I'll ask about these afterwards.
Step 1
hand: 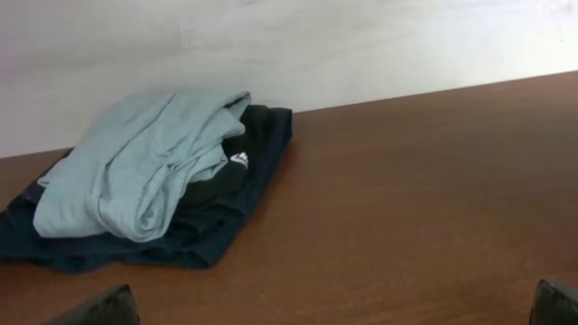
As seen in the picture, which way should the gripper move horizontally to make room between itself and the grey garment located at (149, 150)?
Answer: Right.
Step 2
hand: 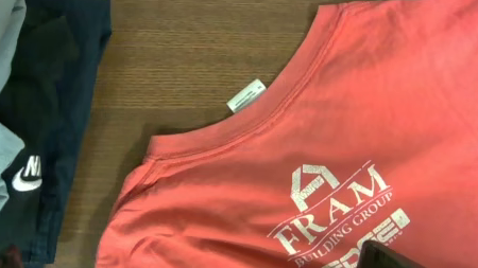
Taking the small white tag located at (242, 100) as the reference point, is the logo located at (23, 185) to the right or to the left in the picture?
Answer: Left.
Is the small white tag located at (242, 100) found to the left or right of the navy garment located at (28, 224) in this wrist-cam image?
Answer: Right.
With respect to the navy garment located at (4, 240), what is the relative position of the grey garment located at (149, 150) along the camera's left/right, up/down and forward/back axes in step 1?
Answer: Right 13.3 cm, then up 8.5 cm, then forward 1.2 cm.
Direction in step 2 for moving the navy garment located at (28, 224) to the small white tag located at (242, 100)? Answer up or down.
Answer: Up.
